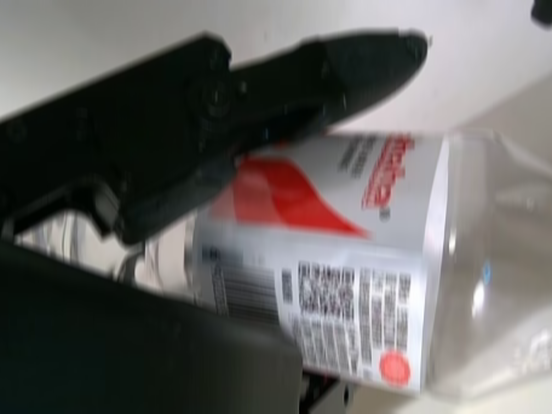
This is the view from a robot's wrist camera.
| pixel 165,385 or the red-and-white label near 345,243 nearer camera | pixel 165,385 |
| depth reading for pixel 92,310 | 2.3 inches |
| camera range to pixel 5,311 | 2.0 inches |
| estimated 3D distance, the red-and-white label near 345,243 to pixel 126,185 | 1.6 inches |
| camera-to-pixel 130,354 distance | 2.4 inches |
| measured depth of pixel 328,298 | 3.7 inches |
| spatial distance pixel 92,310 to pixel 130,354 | 0.3 inches |
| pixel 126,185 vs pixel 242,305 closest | pixel 126,185 |
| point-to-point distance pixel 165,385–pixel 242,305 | 1.6 inches |
